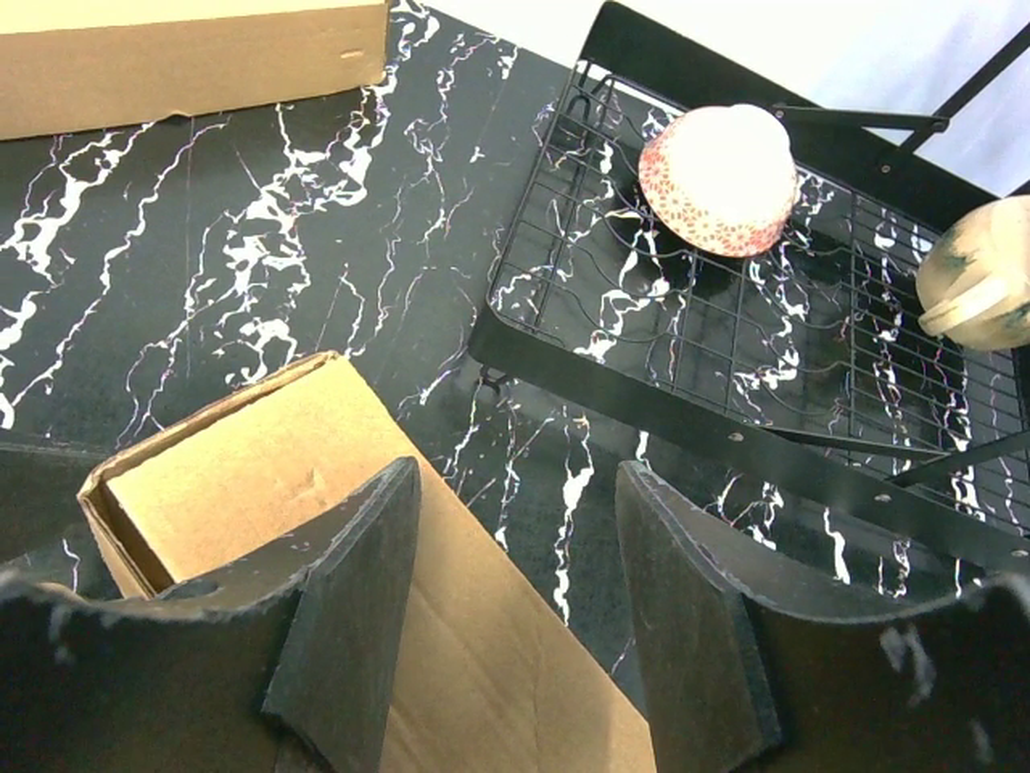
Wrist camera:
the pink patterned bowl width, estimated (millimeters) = 106
